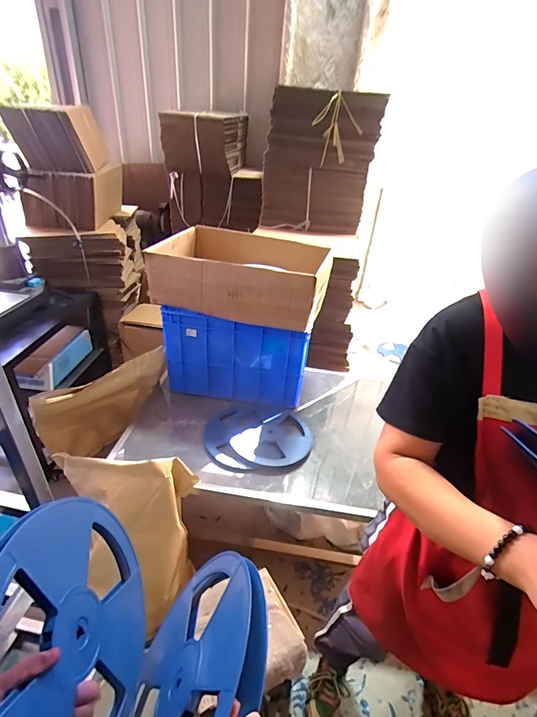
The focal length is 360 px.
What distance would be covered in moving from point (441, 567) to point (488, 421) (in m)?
0.287

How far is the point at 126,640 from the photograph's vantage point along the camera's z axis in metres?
0.547

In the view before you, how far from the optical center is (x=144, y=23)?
1.783m

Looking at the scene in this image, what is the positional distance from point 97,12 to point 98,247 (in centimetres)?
95.6

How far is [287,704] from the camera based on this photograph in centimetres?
105.2

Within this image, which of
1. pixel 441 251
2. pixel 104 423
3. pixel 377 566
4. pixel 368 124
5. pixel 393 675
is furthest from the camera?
pixel 441 251

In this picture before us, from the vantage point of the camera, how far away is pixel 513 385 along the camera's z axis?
579 millimetres

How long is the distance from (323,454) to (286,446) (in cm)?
13.8

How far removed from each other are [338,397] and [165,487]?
804 mm

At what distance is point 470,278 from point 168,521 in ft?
7.439

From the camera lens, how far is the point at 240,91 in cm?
203.4

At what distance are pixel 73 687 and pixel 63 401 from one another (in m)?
0.957

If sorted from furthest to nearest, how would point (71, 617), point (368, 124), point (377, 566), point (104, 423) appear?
1. point (104, 423)
2. point (368, 124)
3. point (377, 566)
4. point (71, 617)

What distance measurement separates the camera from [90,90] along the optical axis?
5.606 feet

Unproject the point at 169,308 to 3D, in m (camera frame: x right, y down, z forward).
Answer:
(-0.362, -0.183, 1.334)

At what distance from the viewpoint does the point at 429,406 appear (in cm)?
54.9

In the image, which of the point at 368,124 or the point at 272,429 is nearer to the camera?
the point at 272,429

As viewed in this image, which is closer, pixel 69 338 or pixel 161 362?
pixel 161 362

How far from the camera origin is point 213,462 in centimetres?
124.6

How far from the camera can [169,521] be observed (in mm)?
1090

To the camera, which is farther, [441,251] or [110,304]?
[441,251]

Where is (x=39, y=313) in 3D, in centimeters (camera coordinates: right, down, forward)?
(-97.5, -19.3, 155.6)

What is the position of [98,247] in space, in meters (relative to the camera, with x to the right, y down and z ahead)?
(-0.797, -0.520, 1.712)
